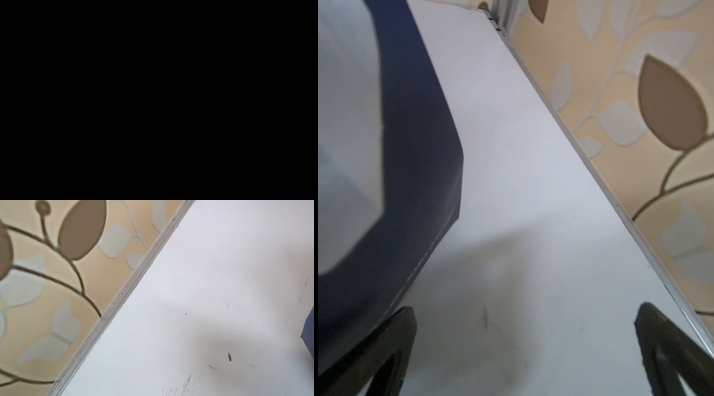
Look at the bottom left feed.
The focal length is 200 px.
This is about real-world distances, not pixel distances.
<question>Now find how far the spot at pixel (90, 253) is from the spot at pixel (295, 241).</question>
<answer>298 millimetres</answer>
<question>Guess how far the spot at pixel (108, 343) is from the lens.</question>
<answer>That's 290 millimetres.</answer>
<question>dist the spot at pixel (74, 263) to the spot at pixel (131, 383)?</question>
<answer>roughly 178 millimetres</answer>
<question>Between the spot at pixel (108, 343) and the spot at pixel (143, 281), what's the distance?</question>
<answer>Straight line: 106 millimetres.</answer>
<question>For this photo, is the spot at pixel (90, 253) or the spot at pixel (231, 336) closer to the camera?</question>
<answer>Closer: the spot at pixel (231, 336)</answer>
